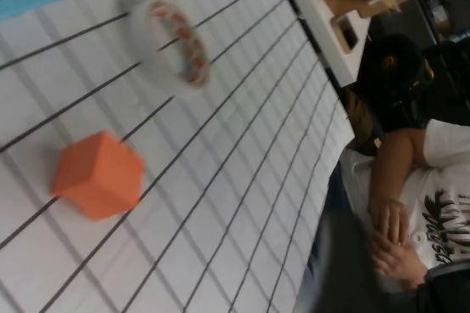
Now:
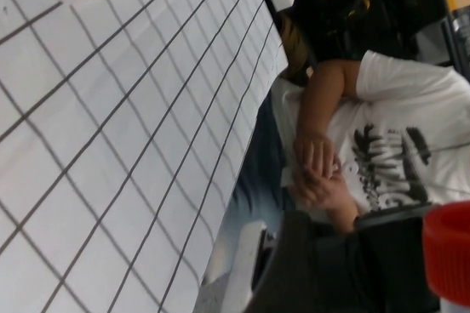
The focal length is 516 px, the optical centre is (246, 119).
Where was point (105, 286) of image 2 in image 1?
out of view
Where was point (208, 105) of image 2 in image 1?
[285, 174]
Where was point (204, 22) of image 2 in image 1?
[278, 103]
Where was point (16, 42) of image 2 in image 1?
[145, 128]
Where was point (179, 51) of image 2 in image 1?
[259, 129]
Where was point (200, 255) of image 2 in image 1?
[285, 304]
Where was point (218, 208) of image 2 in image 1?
[299, 264]
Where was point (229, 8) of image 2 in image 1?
[298, 89]
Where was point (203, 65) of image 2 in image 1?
[279, 140]
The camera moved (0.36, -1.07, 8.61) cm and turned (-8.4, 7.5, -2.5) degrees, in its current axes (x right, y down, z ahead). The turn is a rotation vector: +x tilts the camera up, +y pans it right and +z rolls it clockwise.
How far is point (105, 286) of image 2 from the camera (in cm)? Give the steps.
Match in image 1: out of view, so can't triangulate
Estimated depth ≈ 31.3 cm
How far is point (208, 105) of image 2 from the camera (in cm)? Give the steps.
Match in image 1: (285, 174)
Lens distortion: small
Without the rotation = (285, 174) rotated by (8.4, -7.5, 2.5) degrees = (216, 98)
Parallax in x = 216 - 208 = 8 px, too small to triangulate
Estimated depth ≈ 53.7 cm
